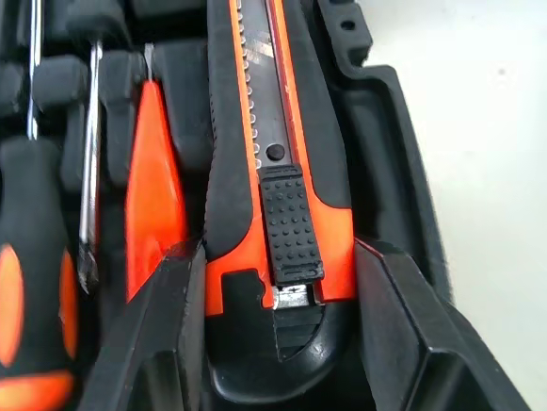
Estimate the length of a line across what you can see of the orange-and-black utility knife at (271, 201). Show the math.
Actual span ≈ 3.4 cm
Opposite edges: (207, 202), (350, 200)
Span in pixels = √((350 - 207)² + (202 - 200)²) = 143 px
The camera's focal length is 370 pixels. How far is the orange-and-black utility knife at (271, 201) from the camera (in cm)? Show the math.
Distance = focal length · actual span / span in pixels = 370 · 3.4 / 143 = 8.8 cm
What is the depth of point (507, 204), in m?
0.112
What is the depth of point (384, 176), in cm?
10.5
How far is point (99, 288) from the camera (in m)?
0.104
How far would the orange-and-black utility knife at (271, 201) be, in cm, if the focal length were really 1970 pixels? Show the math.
Distance = focal length · actual span / span in pixels = 1970 · 3.4 / 143 = 46.8 cm
